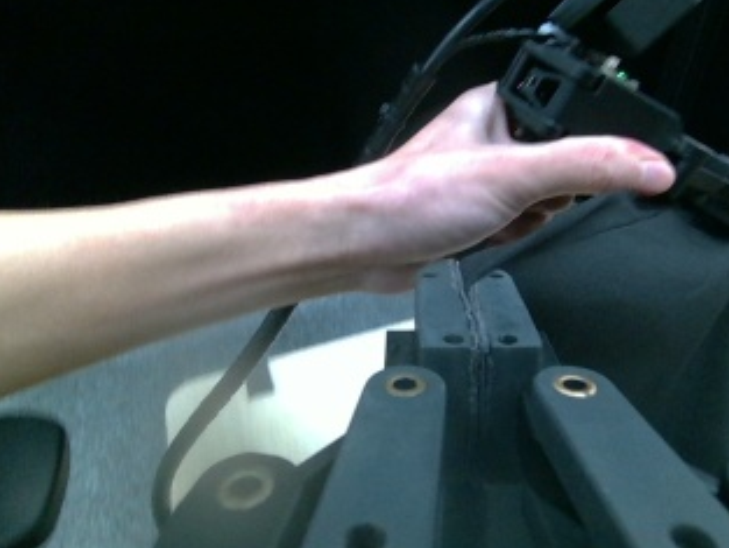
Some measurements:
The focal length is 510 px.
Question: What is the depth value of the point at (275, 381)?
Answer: About 43.0 centimetres.

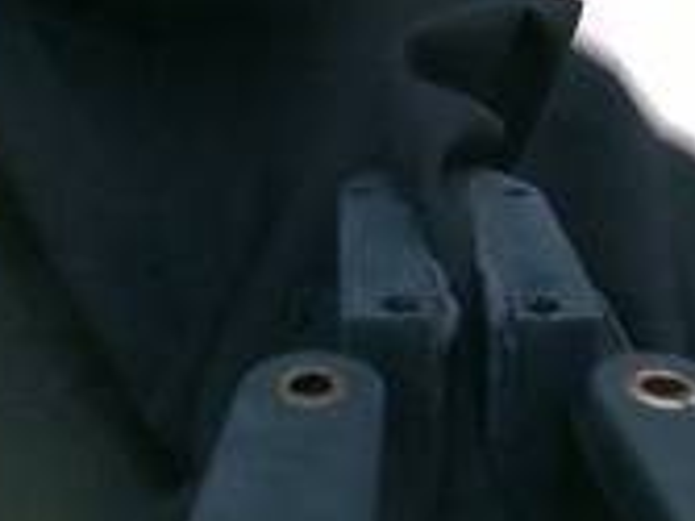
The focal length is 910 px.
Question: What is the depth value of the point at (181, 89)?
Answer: About 17.8 centimetres.

